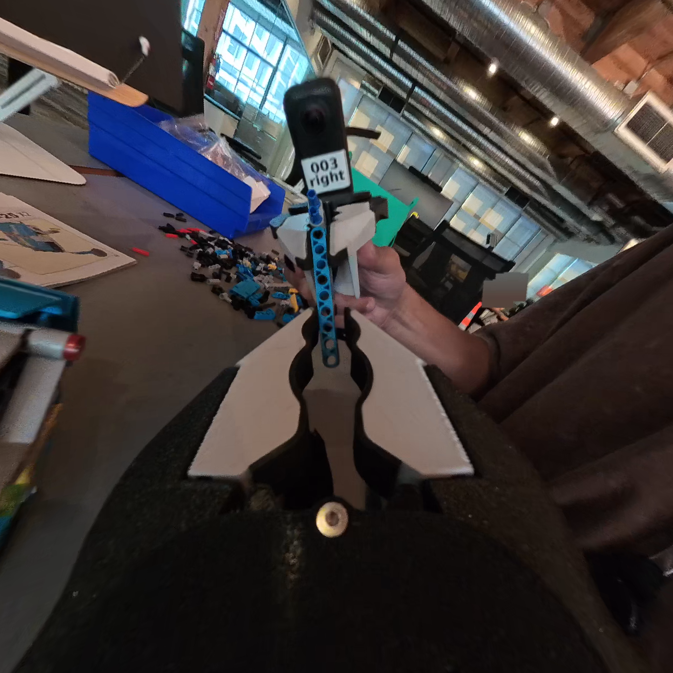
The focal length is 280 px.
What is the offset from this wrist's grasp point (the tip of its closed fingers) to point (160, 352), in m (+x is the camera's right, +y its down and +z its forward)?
(-0.147, 0.028, 0.084)

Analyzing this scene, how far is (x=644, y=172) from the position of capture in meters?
2.901

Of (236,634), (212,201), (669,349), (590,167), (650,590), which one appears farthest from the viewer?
(590,167)

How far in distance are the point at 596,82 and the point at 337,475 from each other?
164.01 inches

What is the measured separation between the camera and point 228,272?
0.401 metres

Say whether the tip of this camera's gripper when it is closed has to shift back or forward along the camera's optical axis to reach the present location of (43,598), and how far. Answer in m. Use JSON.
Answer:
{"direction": "back", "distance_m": 0.041}

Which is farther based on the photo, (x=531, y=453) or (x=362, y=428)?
(x=531, y=453)

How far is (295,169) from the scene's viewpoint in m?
2.989

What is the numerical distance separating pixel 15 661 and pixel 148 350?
0.568ft

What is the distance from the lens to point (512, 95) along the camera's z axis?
395.8cm

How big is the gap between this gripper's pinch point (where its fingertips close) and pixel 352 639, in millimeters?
127

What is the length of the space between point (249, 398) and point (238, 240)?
52.3cm

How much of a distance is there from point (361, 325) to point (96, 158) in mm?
625

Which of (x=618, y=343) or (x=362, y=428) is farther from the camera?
(x=618, y=343)

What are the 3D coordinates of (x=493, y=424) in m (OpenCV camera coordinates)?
(0.041, 0.023, 0.075)

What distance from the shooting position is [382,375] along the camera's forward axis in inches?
3.58

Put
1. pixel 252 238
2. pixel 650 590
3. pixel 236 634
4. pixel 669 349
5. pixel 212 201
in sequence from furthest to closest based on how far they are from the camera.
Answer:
1. pixel 252 238
2. pixel 212 201
3. pixel 669 349
4. pixel 650 590
5. pixel 236 634

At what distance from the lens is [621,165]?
3.017 m

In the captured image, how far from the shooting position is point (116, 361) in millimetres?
209

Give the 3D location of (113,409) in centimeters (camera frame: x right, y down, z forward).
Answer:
(-14.4, 4.7, 18.2)

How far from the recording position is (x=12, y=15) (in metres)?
0.249

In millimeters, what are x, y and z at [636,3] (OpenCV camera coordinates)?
(2497, -2771, 2351)

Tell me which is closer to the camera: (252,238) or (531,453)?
(531,453)

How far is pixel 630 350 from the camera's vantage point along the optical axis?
220 millimetres

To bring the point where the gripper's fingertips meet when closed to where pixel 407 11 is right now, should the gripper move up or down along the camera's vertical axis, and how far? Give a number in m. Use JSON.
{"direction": "up", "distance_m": 4.309}

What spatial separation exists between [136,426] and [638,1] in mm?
4417

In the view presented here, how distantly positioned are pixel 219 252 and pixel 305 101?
276 mm
